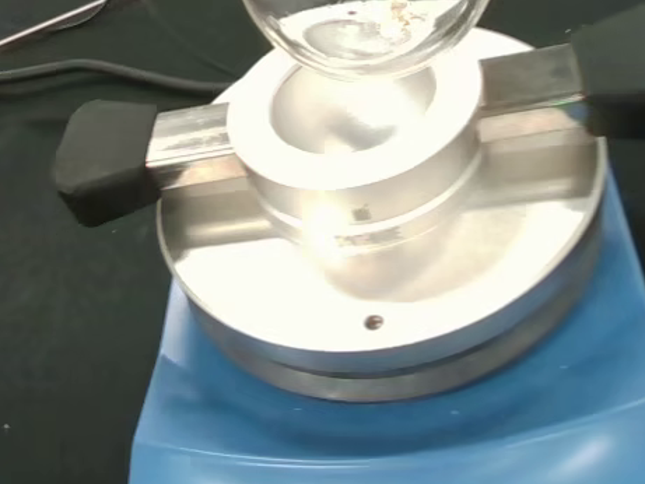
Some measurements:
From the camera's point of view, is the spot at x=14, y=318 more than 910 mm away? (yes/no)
no
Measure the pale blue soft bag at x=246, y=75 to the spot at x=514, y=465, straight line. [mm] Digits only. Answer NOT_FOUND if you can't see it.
NOT_FOUND
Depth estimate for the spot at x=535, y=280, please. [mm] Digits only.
229
